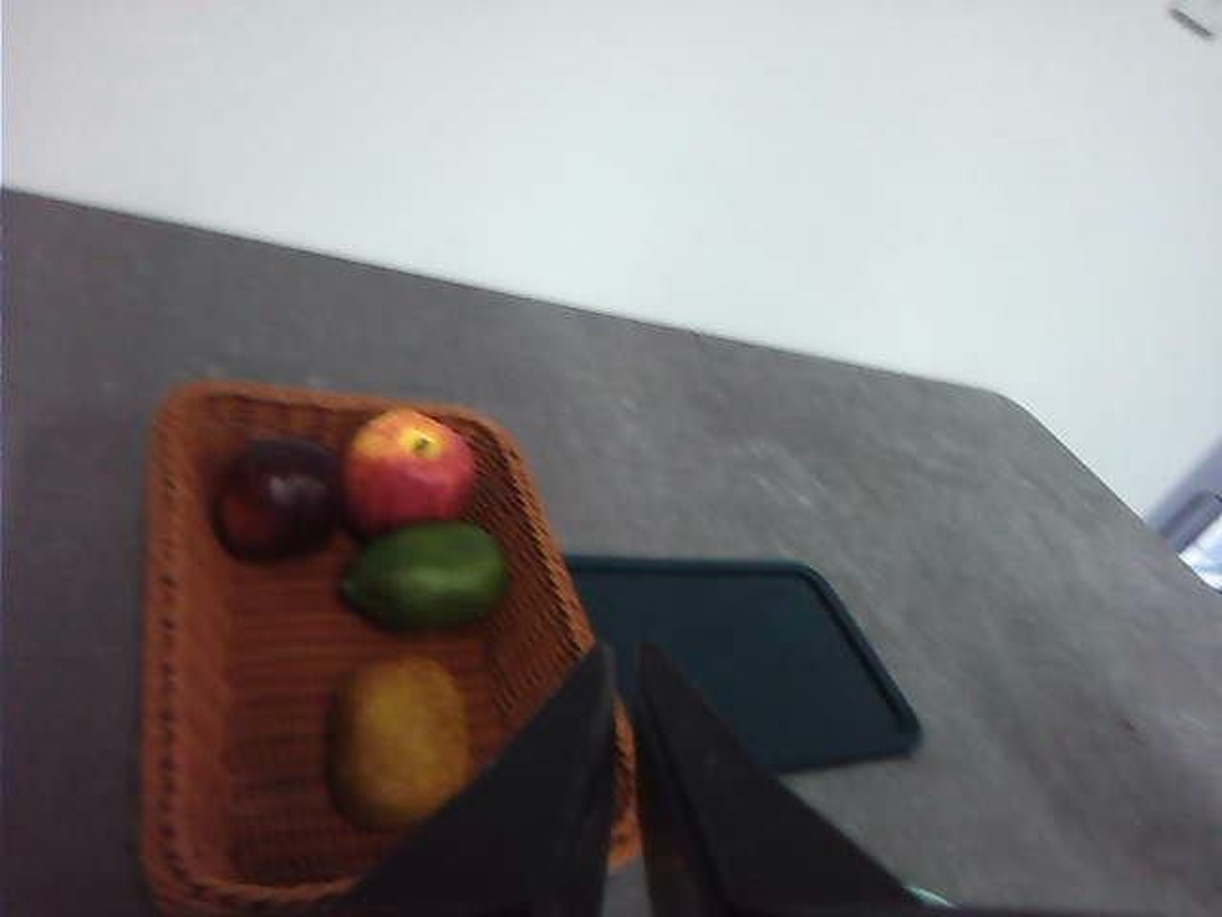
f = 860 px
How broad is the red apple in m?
0.071 m
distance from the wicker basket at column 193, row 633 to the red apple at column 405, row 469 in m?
0.133 m
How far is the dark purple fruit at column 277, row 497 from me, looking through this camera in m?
0.426 m
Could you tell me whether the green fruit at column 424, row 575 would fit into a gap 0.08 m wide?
yes
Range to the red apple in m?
0.457 m
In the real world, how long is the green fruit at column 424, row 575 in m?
0.083 m
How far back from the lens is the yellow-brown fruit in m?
0.353 m
